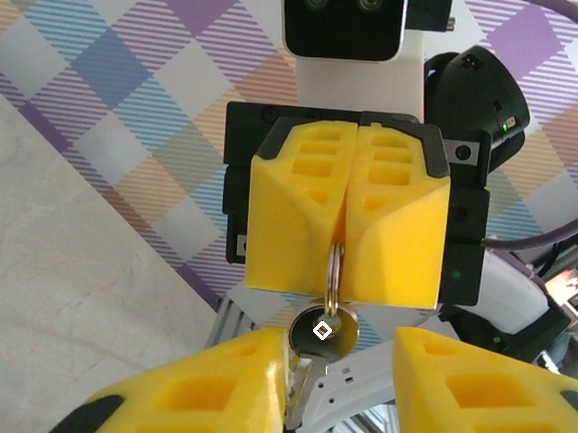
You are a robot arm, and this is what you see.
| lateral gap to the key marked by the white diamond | Left by 0.4 centimeters. |
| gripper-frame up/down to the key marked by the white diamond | Up by 0.5 centimeters. |
